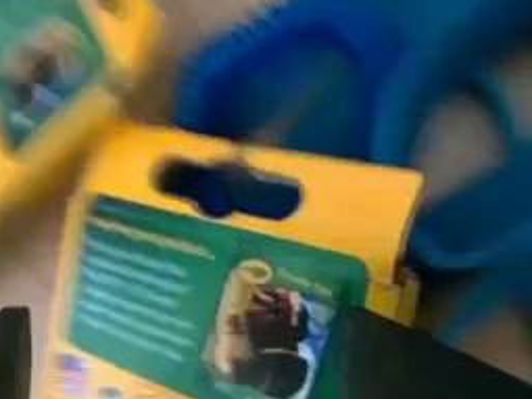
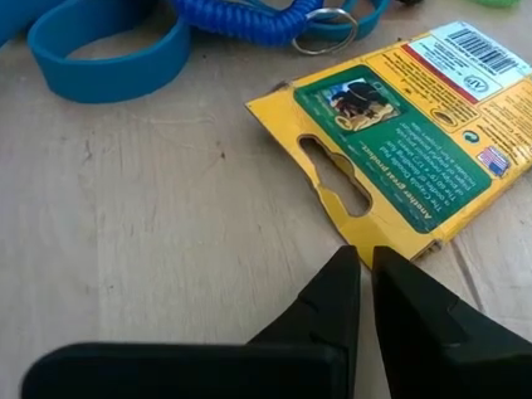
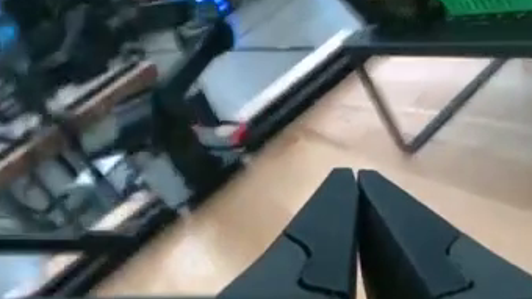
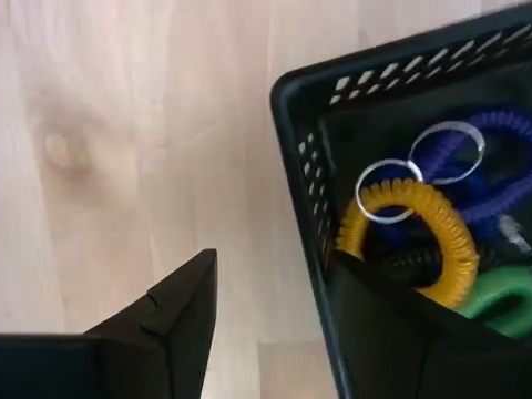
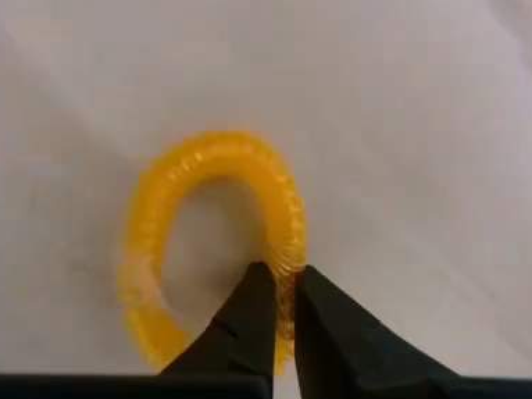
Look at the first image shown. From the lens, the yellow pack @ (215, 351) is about 0.12 m away.
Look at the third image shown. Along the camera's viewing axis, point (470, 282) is 0.06 m out.
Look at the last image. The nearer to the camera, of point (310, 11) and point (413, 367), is point (413, 367).
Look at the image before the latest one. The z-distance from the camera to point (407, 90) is 0.17 m.
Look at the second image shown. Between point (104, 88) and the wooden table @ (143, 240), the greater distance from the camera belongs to point (104, 88).
